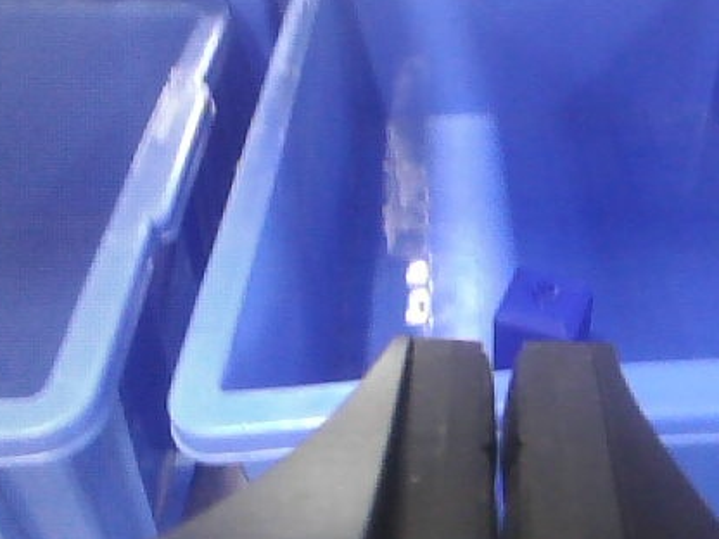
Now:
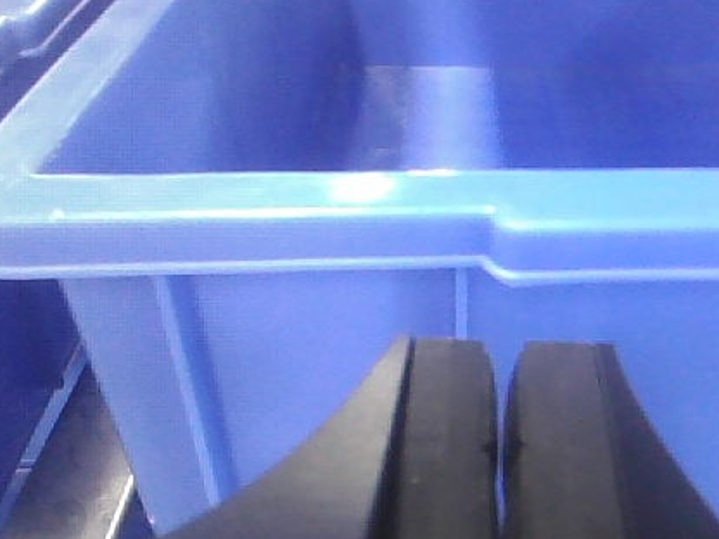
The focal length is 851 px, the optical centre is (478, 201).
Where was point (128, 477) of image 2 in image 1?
hidden
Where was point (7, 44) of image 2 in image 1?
[152, 236]
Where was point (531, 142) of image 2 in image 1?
[533, 197]
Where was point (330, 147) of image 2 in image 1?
[366, 210]
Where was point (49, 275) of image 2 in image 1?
[237, 459]
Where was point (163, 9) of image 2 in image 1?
[264, 208]
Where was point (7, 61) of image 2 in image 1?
[154, 248]
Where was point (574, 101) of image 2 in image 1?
[569, 151]
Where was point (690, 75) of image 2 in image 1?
[669, 118]
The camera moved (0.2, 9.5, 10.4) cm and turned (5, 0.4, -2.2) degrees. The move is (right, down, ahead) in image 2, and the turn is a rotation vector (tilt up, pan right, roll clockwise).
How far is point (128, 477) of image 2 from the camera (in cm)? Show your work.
Match in image 1: hidden, so can't triangulate
Depth by eye ≈ 30.6 cm
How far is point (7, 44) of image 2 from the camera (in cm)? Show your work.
Match in image 1: (152, 236)
Lens distortion: small
Corrected for the turn = (152, 236) rotated by (-5, -0.4, 2.2) degrees = (140, 298)
Shift in y = 298 − 44 = 254 px
Pixels from centre = 298 − 201 = 97 px
Depth = (focal length × move down − pixels from centre × move ahead) / shift = (851 × 9.5 − 97 × 10.4) / 254 = (8084.5 − 1008.8) / 254 = 7075.7 / 254 = 27.9 cm
